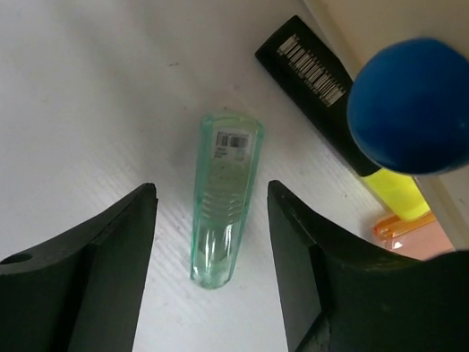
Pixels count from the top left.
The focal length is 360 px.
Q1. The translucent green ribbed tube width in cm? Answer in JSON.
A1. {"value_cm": 2.5}

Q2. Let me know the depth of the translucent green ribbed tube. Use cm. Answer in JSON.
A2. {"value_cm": 14.9}

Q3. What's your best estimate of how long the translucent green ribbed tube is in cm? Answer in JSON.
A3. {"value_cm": 8.6}

